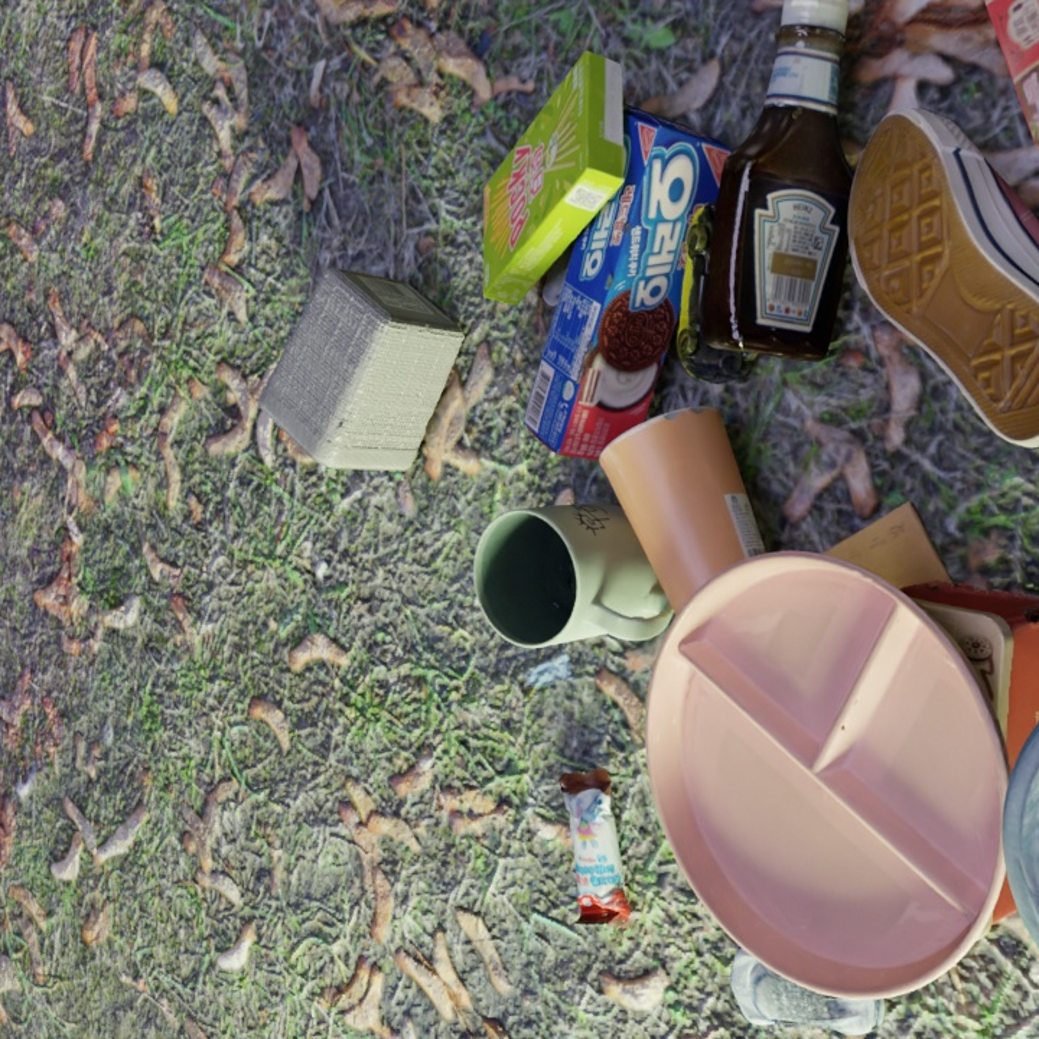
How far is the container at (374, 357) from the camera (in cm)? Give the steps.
Edge pixels: (408, 284), (320, 463)
Real size ≈ 14.0 cm
Apparent size = √((408 − 320)² + (463 − 284)²) = 199 px
Focal length ≈ 1320 px
Depth = focal length × real size / apparent size = 1320 × 14.0 / 199 = 92.9 cm
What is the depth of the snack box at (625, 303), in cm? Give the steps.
Edge pixels: (668, 122), (571, 456)
Real size ≈ 21.1 cm
Apparent size = √((668 − 571)² + (456 − 122)²) = 348 px
Depth = focal length × real size / apparent size = 1320 × 21.1 / 348 = 80.0 cm
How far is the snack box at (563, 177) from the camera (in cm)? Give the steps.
Edge pixels: (622, 91), (485, 278)
Real size ≈ 14.3 cm
Apparent size = √((622 − 485)² + (278 − 91)²) = 232 px
Depth = focal length × real size / apparent size = 1320 × 14.3 / 232 = 81.4 cm
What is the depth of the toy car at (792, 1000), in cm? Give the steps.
Edge pixels: (730, 976), (877, 1029)
Real size ≈ 9.3 cm
Apparent size = √((877 − 730)² + (1029 − 976)²) = 156 px
Depth = focal length × real size / apparent size = 1320 × 9.3 / 156 = 78.7 cm
